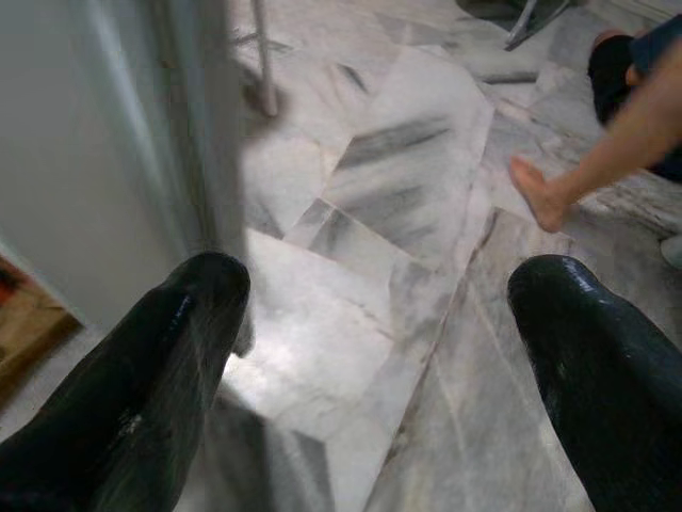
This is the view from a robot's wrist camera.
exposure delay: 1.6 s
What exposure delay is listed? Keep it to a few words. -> 1.6 s
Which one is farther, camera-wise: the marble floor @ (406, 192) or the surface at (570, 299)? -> The marble floor @ (406, 192)
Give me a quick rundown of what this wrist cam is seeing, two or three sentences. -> The camera looks down at a grey and white stone floor laid in irregular pieces, with two dark gripper fingers reaching in from the lower left and lower right. A pale grey panel fills the upper left, with a thin metal leg standing just beside it. On the right, a person's bare foot and part of a limb are in view, slightly blurred.
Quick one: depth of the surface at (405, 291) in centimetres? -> 88.2 centimetres
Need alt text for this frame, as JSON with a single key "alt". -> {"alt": "View between two dark gripper fingers down onto a grey and white stone floor, with a pale panel at left and a person's bare foot at right."}
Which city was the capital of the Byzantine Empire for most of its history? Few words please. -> Constantinople
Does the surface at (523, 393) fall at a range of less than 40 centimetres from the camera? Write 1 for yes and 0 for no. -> 0
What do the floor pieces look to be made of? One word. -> Marble
